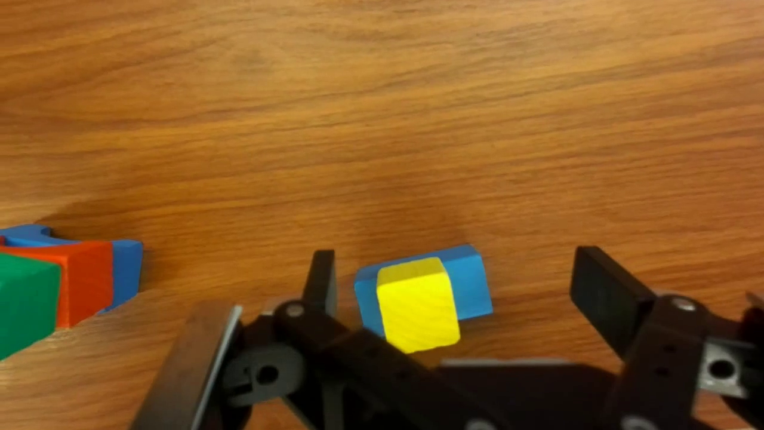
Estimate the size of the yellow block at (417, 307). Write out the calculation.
True size ≈ 3.7 cm
Opposite edges: (408, 262), (426, 349)
Size in pixels = √((426 - 408)² + (349 - 262)²) = 89 px
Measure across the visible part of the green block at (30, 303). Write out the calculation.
True size ≈ 3.1 cm
Opposite edges: (30, 259), (30, 344)
Size in pixels = 344 - 259 = 85 px
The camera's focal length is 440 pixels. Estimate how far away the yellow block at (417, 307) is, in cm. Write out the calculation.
Depth = focal length · true size / size in pixels = 440 · 3.7 / 89 = 18.3 cm
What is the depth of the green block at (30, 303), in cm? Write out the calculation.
Depth = focal length · true size / size in pixels = 440 · 3.1 / 85 = 16.0 cm
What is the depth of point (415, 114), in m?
0.220
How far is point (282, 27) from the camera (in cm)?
21.6
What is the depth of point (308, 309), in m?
0.113
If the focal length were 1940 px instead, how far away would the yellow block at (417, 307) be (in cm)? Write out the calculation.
Depth = focal length · true size / size in pixels = 1940 · 3.7 / 89 = 80.7 cm
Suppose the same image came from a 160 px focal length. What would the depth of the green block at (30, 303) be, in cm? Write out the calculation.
Depth = focal length · true size / size in pixels = 160 · 3.1 / 85 = 5.8 cm
